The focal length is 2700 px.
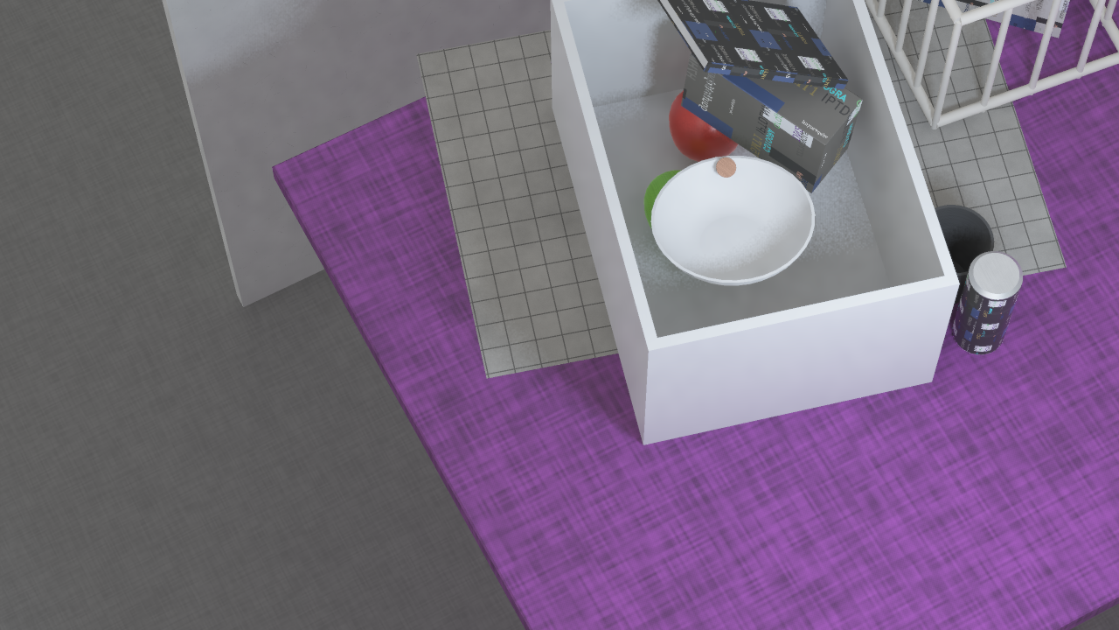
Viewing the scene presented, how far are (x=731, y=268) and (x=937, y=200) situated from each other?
29.9cm

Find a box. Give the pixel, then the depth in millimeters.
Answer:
[776, 119], 2659 millimeters

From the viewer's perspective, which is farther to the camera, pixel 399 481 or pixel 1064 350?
pixel 399 481

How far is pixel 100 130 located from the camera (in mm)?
3753

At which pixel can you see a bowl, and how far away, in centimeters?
(733, 220), 267.0 centimeters

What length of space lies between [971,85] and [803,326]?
1.568ft

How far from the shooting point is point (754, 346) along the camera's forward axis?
8.346 feet

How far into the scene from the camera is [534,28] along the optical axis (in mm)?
3398

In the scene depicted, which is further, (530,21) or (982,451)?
(530,21)

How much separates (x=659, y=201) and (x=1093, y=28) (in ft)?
1.673

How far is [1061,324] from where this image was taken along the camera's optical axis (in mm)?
2752

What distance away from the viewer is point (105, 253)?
12.038 ft

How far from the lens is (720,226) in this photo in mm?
2667

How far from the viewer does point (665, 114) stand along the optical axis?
9.381 feet

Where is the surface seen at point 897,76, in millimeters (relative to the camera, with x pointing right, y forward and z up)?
(361, 2881, 254)

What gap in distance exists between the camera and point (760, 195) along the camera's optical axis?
267.4cm

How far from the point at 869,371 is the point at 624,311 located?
10.01 inches

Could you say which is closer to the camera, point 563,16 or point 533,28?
point 563,16

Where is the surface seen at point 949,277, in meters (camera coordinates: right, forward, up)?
(0.366, 2.529, 0.035)
